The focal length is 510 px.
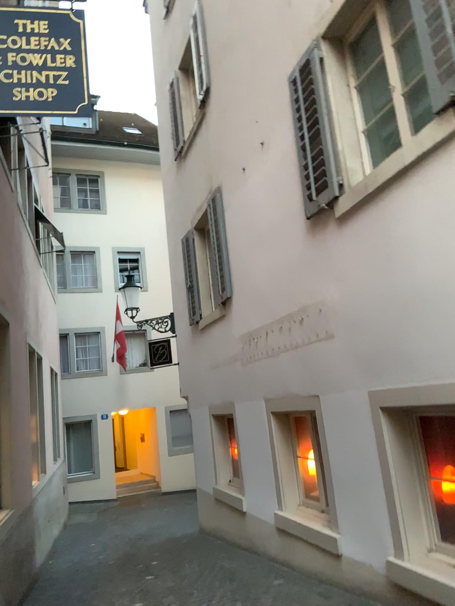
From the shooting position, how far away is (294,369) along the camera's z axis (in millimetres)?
4891

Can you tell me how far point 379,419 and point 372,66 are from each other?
2699mm

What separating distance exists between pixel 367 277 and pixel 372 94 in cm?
146

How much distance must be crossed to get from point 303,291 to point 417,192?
1.65 meters

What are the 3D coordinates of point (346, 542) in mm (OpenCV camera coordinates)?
(975, 2006, 4129)

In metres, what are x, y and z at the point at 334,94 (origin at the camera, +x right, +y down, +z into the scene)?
(0.88, -1.64, 4.12)

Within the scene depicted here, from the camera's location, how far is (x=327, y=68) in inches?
164

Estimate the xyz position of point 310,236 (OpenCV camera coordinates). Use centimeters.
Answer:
(74, -53, 448)

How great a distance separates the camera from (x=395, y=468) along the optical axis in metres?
3.58

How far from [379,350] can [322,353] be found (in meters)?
0.83

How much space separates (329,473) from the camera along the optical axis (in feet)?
14.5

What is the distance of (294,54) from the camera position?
458 centimetres

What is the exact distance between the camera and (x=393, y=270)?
11.2 feet

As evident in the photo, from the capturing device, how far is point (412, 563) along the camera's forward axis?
3.41m

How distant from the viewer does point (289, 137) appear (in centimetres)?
469

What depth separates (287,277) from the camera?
4.87 metres

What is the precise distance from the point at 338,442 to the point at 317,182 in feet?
7.14
